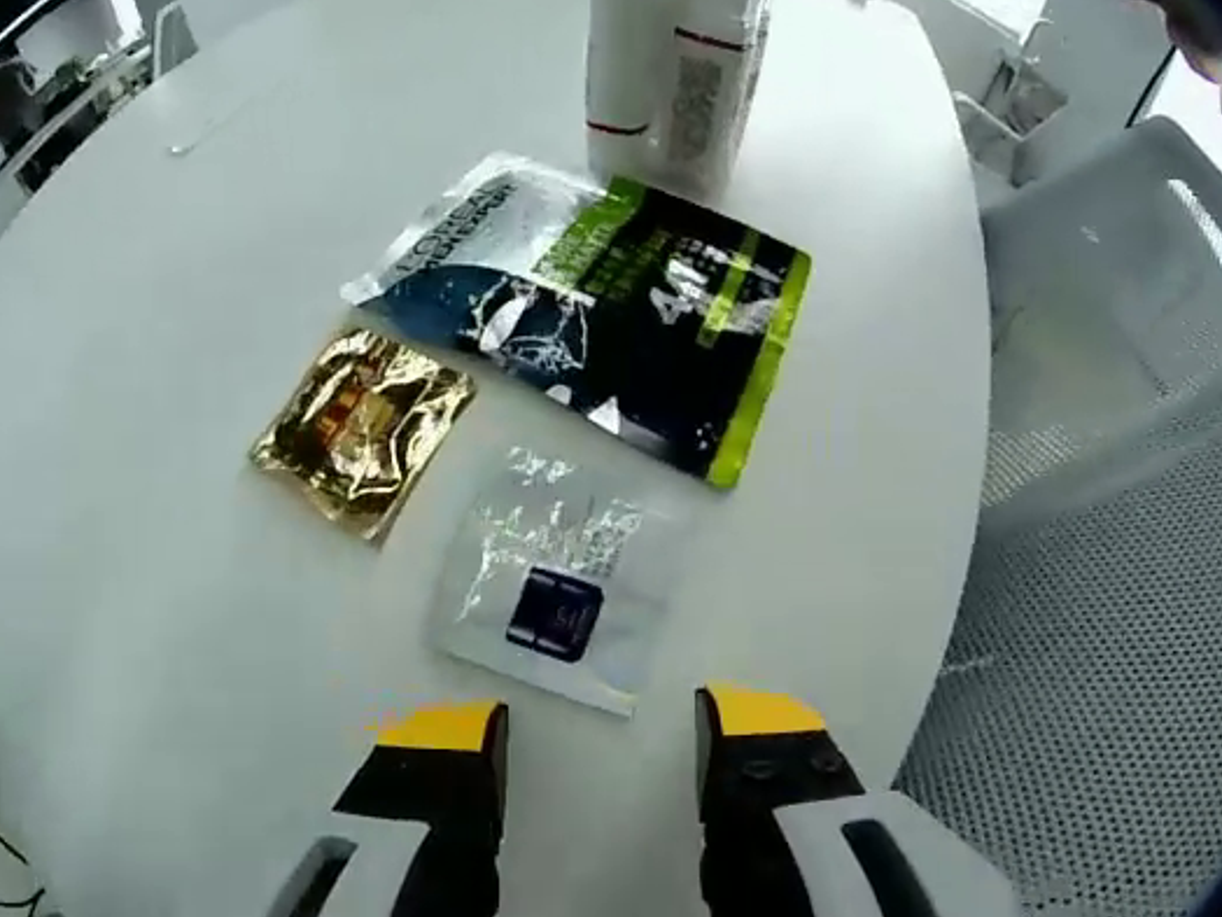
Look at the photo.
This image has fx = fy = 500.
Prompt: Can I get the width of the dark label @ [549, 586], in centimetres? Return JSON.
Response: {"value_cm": 2.2}

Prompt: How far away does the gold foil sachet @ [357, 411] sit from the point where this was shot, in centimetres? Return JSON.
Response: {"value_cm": 15.5}

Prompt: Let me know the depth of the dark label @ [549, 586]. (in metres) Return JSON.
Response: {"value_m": 0.135}

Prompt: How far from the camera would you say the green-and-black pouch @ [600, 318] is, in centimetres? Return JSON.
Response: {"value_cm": 16.7}

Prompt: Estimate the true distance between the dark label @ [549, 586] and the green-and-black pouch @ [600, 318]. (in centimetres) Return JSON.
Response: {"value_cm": 9.2}

